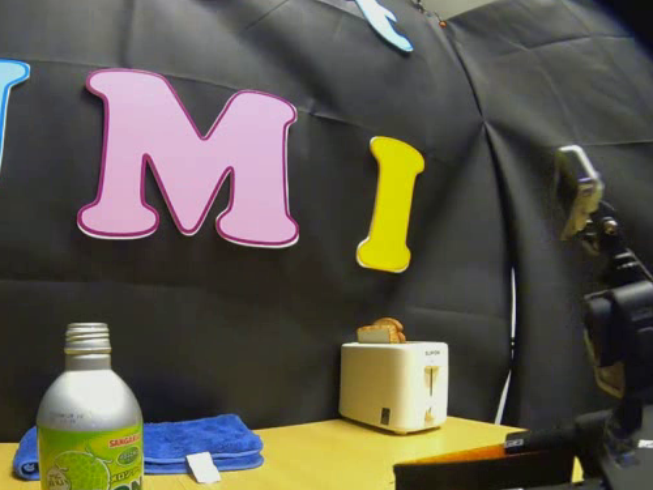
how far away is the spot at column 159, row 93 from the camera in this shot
23.3 inches
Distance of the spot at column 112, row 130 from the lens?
21.1 inches
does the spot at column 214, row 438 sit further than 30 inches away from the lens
no
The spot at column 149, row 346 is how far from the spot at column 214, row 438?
7.0 inches
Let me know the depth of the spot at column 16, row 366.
16.6 inches
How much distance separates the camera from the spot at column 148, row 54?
23.4 inches
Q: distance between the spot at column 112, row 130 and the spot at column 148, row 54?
7.3 inches
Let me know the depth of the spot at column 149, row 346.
21.3 inches
